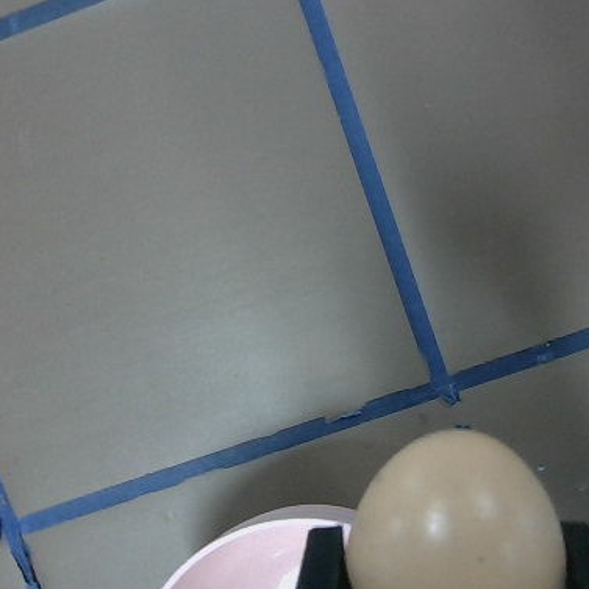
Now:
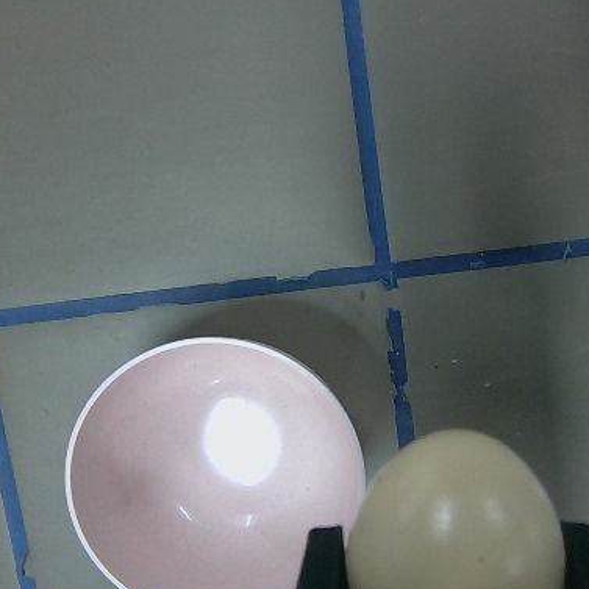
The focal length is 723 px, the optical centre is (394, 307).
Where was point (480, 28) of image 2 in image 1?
[493, 99]
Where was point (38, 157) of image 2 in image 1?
[44, 341]
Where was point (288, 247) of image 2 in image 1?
[331, 381]
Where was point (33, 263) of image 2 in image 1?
[61, 455]
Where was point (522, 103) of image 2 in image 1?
[557, 170]
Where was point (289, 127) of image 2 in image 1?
[306, 251]
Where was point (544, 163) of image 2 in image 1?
out of view
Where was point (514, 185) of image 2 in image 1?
[568, 260]
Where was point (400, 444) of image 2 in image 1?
hidden
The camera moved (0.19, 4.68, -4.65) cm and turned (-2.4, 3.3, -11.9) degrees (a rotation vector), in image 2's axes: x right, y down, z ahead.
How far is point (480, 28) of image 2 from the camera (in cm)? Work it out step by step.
Match in image 1: (493, 99)
Lens distortion: small
Without the rotation = (493, 99) rotated by (2.4, -3.3, 11.9) degrees = (496, 89)
Disparity in y = 89 − 28 = 61 px
Pixels from centre = 89 − 307 = -218 px
Depth = (focal length × move down − pixels from centre × move ahead) / disparity = (723 × 4.68 − (-218) × (-4.65)) / 61 = (3383.64 − 1013.7) / 61 = 2369.94 / 61 = 38.9 cm
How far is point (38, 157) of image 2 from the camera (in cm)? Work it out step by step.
Match in image 1: (44, 341)
Lens distortion: small
Without the rotation = (44, 341) rotated by (2.4, -3.3, 11.9) degrees = (-5, 232)
Disparity in y = 232 − 157 = 75 px
Pixels from centre = 232 − 307 = -75 px
Depth = (focal length × move down − pixels from centre × move ahead) / disparity = (723 × 4.68 − (-75) × (-4.65)) / 75 = (3383.64 − 348.75) / 75 = 3034.89 / 75 = 40.5 cm
